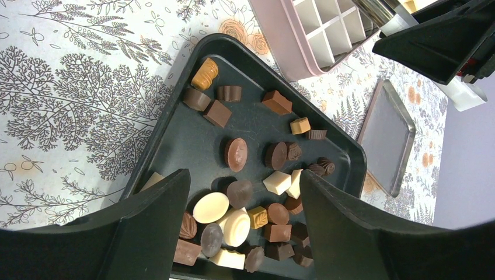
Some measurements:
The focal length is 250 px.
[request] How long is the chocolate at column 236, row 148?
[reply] 1.4 inches
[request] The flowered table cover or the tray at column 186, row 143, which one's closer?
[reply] the flowered table cover
